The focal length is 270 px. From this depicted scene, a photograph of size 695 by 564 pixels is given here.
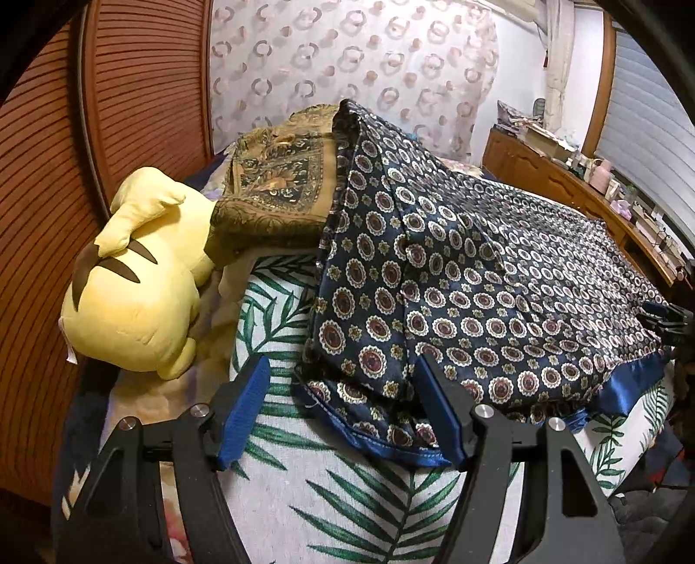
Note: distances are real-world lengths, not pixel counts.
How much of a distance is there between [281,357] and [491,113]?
2.496 m

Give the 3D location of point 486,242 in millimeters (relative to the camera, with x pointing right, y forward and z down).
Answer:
(111, 180, -37)

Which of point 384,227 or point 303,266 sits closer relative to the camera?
point 384,227

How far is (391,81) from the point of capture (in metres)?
1.473

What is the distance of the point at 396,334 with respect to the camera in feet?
0.429

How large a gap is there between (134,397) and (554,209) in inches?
29.94

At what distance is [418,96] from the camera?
1551 millimetres

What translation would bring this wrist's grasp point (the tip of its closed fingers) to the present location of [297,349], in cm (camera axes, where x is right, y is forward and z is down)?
(-2.2, 0.6, -0.5)

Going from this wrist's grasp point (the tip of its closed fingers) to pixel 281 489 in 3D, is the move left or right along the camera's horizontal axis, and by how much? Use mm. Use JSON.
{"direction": "left", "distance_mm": 24}

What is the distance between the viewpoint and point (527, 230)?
0.849 ft

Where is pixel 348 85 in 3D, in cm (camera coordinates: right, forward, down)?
(6.1, 149.1, -146.6)

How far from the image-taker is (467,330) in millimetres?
141

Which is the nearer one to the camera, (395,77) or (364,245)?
(364,245)

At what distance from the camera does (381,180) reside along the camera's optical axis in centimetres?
16.3

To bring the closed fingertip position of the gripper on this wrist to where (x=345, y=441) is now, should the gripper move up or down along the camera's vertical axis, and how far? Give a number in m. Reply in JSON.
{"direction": "down", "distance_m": 0.031}

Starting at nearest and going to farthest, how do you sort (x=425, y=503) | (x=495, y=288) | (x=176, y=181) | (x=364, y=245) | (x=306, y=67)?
(x=425, y=503) < (x=364, y=245) < (x=495, y=288) < (x=176, y=181) < (x=306, y=67)

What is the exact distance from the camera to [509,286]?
17.4 centimetres

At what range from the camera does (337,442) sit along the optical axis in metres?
0.105

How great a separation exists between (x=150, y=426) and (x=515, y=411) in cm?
16.4

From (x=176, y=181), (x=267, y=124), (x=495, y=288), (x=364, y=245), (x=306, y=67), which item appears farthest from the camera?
(x=267, y=124)

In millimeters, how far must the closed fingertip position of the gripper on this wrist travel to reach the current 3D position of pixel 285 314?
43

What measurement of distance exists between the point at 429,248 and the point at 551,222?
1.055 feet

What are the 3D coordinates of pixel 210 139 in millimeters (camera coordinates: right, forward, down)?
(-569, 939, -670)

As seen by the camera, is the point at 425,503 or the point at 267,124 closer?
the point at 425,503

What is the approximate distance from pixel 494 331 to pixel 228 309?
1.303 feet

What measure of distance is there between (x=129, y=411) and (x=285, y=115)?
6.461 ft

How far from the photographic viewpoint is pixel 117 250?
274mm
